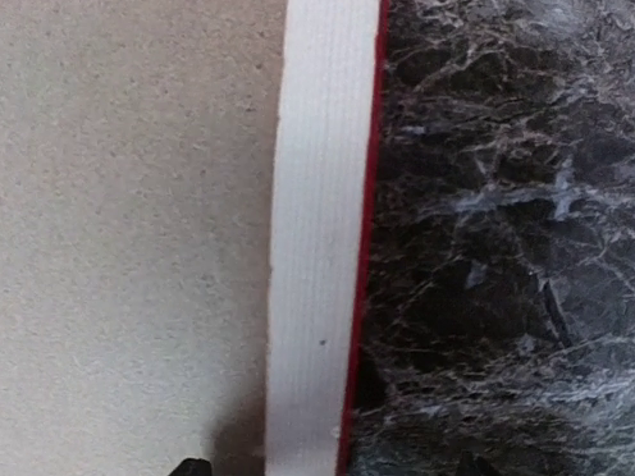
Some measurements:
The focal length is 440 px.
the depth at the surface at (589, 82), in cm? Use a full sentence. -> From the viewpoint of this photo, the surface at (589, 82) is 7.7 cm away.
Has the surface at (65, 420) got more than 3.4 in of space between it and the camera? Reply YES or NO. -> YES
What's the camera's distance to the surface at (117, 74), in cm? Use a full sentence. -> The range from the camera to the surface at (117, 74) is 9.7 cm.
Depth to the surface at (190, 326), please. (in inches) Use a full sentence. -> The estimated depth of the surface at (190, 326) from the camera is 4.0 in.
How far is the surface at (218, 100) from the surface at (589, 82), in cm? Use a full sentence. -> The actual distance between the surface at (218, 100) and the surface at (589, 82) is close to 8.1 cm.
